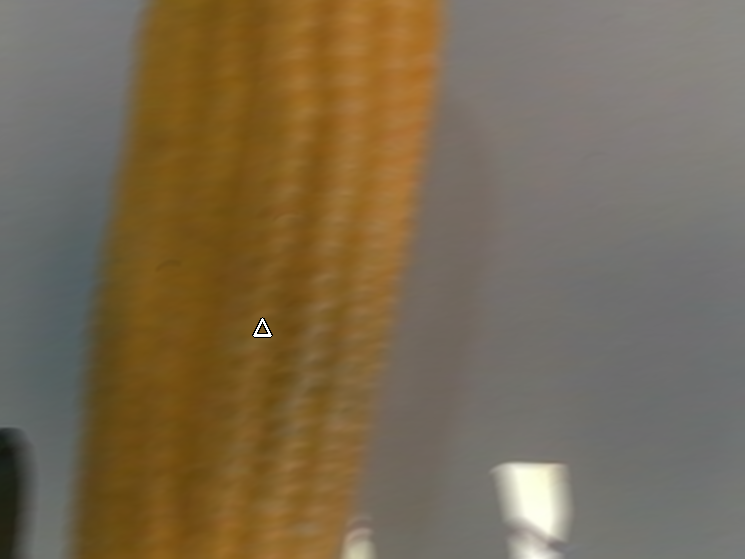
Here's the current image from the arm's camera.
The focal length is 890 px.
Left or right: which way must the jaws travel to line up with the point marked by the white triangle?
left

